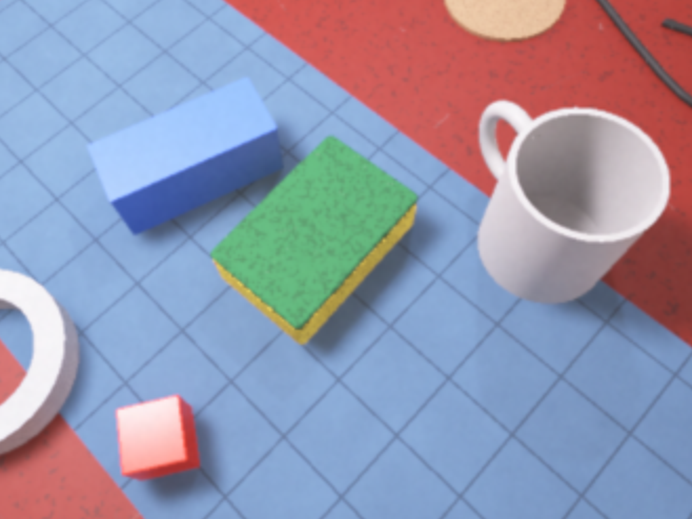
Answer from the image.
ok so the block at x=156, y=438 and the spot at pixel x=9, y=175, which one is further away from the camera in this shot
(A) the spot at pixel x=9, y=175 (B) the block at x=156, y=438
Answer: A
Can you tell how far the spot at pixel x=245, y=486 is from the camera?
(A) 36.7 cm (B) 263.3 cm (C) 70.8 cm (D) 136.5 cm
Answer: A
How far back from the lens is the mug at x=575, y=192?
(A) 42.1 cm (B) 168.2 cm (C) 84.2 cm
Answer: A
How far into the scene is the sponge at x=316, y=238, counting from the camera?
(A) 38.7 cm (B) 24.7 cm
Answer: A
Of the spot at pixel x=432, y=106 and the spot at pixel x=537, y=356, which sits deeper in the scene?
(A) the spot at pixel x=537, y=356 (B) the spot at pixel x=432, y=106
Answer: B
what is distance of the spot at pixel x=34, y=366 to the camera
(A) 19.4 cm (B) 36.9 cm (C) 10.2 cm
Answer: B
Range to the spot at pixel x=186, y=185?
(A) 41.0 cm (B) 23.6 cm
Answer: A
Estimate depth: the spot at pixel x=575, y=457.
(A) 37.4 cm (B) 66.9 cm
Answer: A
